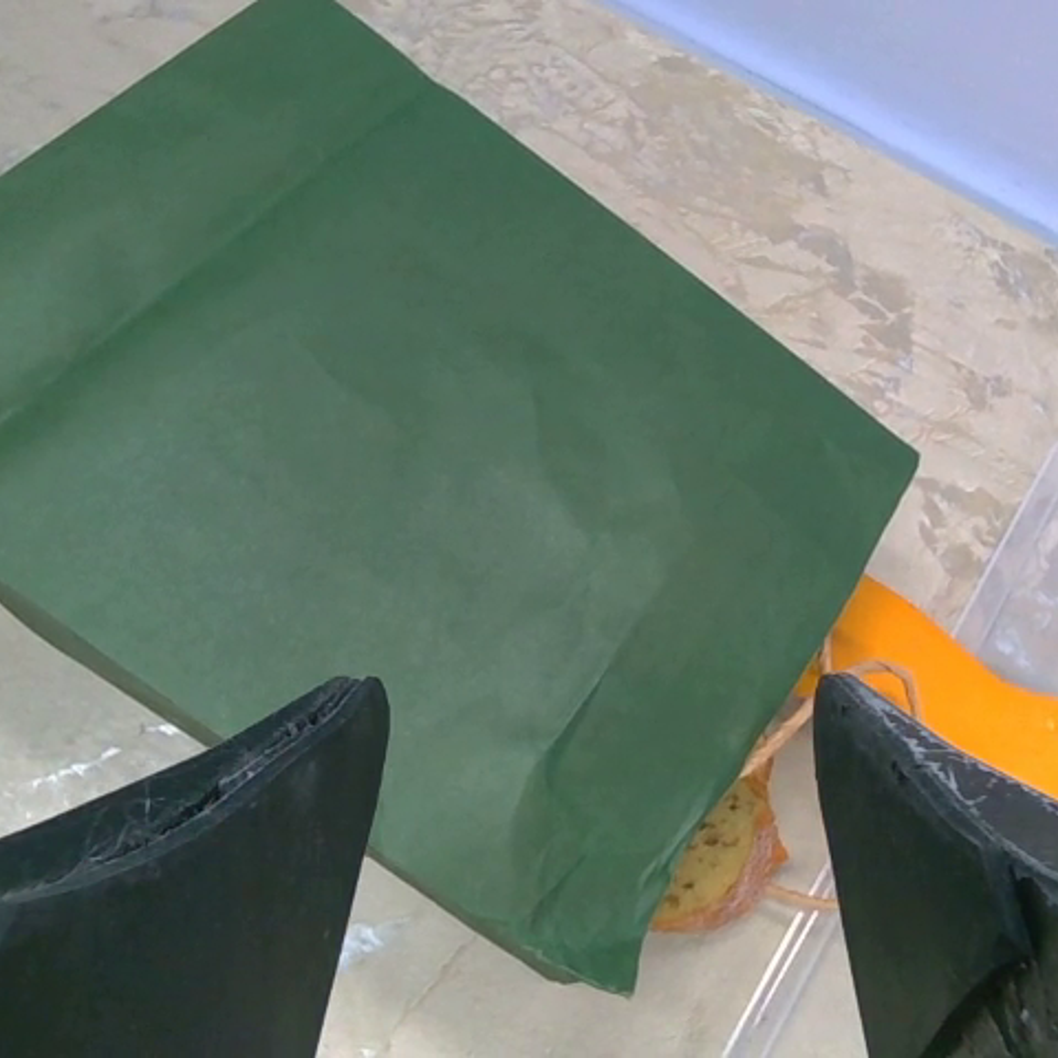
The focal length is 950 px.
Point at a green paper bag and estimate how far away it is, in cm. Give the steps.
Pixel: (296, 397)
Endpoints: (3, 178), (751, 745)
Size in pixels = sqrt((751 - 3)^2 + (745 - 178)^2) = 939 px
Physical size: about 26.3 cm
Depth = focal length * physical size / size in pixels = 950 * 26.3 / 939 = 26.6 cm
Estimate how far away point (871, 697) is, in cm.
13.1
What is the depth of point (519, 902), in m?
0.231
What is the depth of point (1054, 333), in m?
0.503
